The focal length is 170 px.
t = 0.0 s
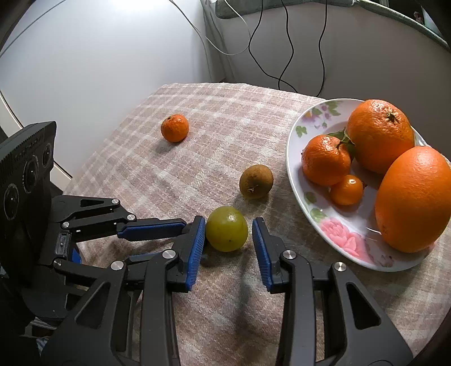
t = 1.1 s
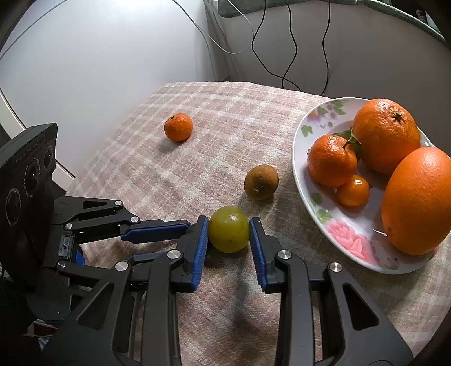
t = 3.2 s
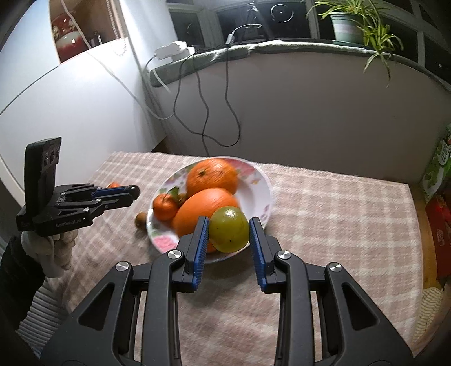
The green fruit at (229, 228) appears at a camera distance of 4 inches.
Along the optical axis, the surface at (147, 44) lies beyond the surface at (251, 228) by 17 inches.
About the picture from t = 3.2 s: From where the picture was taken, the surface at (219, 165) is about 9 inches away.
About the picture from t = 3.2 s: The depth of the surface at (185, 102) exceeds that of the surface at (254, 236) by 20 inches.
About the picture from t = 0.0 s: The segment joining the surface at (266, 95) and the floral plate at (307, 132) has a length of 5 inches.
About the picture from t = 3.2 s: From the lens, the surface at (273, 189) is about 10 inches away.
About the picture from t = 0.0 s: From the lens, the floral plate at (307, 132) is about 6 inches away.
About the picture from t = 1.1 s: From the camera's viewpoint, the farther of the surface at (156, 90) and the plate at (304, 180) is the surface at (156, 90).
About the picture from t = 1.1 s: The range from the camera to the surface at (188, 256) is 3 inches.
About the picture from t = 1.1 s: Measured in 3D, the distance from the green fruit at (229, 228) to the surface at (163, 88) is 16 inches.
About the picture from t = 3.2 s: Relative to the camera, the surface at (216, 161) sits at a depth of 9 inches.
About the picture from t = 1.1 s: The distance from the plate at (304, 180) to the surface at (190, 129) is 6 inches.
